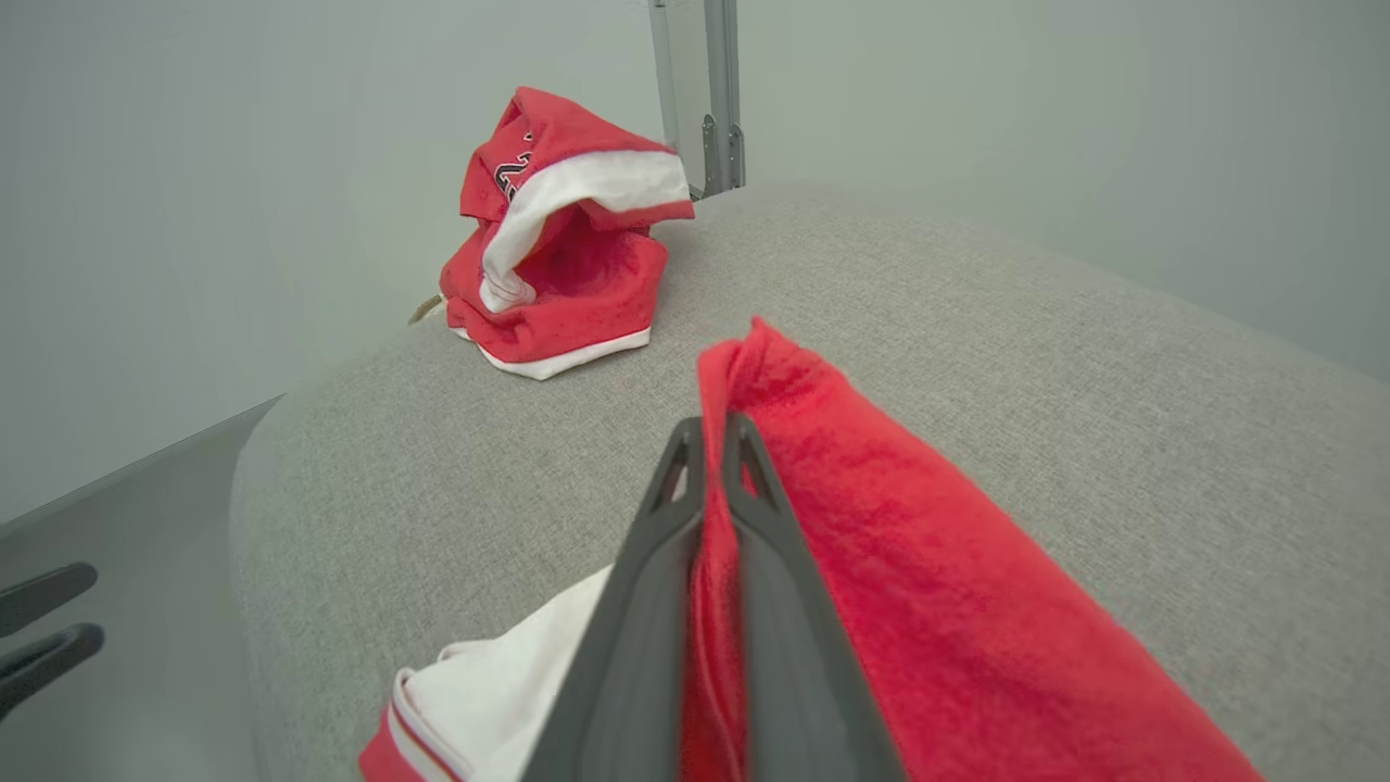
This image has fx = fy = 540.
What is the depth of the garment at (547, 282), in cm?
29.4
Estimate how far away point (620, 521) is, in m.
0.22
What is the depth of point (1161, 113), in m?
0.48
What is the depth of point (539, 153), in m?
0.26
